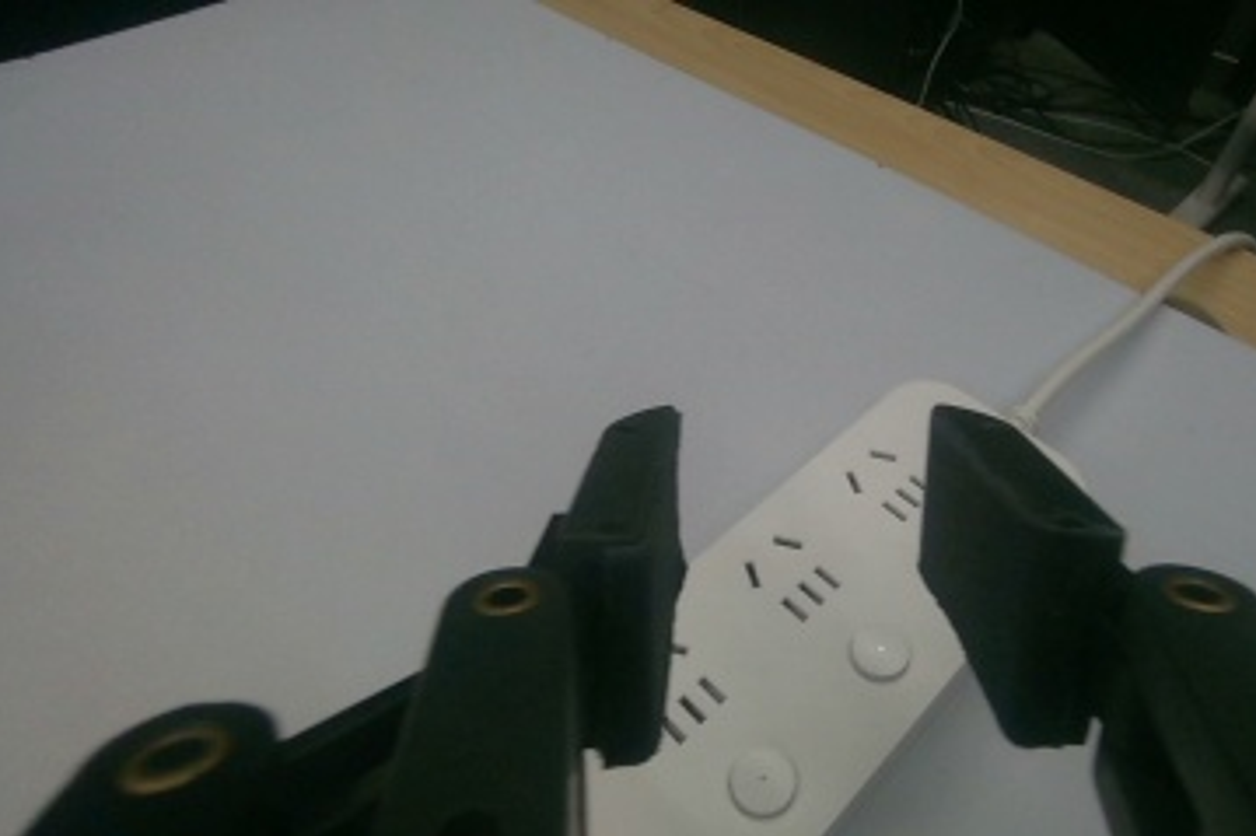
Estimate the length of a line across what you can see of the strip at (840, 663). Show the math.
Real size ≈ 6.6 cm
Endpoints: (704, 553), (916, 726)
Size in the image = √((916 - 704)² + (726 - 553)²) = 274 px
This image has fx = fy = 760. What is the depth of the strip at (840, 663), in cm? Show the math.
Depth = focal length × real size / size in the image = 760 × 6.6 / 274 = 18.3 cm
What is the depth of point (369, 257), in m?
0.325
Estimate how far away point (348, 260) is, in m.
0.322
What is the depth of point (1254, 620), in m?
0.065
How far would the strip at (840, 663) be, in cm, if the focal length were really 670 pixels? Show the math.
Depth = focal length × real size / size in the image = 670 × 6.6 / 274 = 16.1 cm
